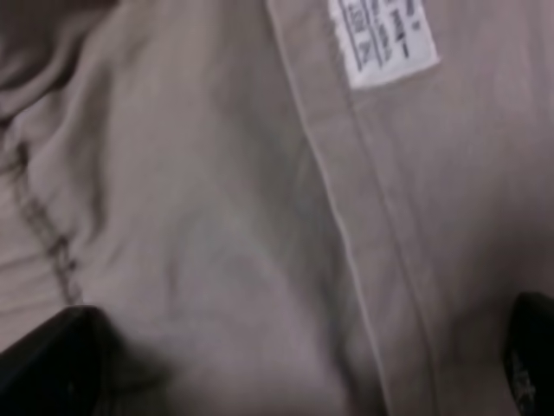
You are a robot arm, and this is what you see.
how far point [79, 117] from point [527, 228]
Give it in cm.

10.7 cm

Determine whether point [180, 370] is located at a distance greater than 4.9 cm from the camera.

Yes

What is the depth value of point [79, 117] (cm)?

11.5 cm

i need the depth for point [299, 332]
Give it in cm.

11.7 cm

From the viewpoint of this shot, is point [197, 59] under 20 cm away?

Yes

